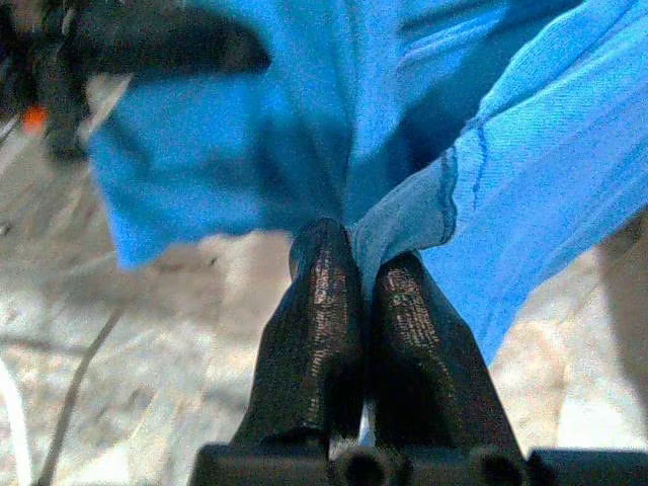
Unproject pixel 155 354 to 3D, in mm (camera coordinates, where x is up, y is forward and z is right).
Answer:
(-245, 871, -355)

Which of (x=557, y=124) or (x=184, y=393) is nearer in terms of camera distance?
(x=557, y=124)

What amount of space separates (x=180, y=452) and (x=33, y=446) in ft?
1.001

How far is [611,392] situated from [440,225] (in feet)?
2.767

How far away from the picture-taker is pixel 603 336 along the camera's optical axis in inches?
29.98

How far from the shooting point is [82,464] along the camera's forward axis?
75.7 centimetres

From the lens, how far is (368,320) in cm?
6.7

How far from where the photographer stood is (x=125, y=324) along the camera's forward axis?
92.7 centimetres

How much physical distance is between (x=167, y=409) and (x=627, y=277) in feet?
3.081

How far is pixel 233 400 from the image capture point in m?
0.795

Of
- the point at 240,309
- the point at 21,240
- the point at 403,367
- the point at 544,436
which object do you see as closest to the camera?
the point at 403,367

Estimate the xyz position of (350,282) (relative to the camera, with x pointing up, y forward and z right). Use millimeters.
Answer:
(-7, 68, 5)

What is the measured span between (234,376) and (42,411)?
15.51 inches

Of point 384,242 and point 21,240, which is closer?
point 384,242

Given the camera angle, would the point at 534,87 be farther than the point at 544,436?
No

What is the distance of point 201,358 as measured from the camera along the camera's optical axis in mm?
851

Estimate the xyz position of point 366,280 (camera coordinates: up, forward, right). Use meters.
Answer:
(-0.007, 0.069, 0.007)

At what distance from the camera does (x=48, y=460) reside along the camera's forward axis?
77.2cm

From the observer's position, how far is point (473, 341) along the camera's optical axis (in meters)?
0.067

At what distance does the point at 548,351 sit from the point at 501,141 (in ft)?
2.707

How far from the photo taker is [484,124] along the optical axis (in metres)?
0.071

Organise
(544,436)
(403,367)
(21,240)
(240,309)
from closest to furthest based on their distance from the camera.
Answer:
(403,367) < (544,436) < (240,309) < (21,240)

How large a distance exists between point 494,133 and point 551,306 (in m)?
0.862
